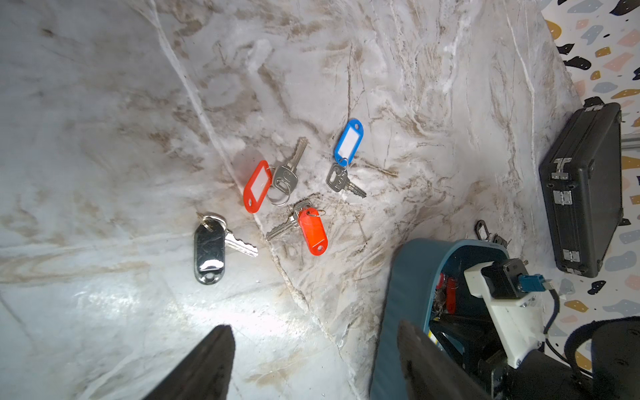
nearest to tool tip (the red tag at pixel column 256, row 188 vs the blue-tagged key at pixel column 354, row 132): red tag
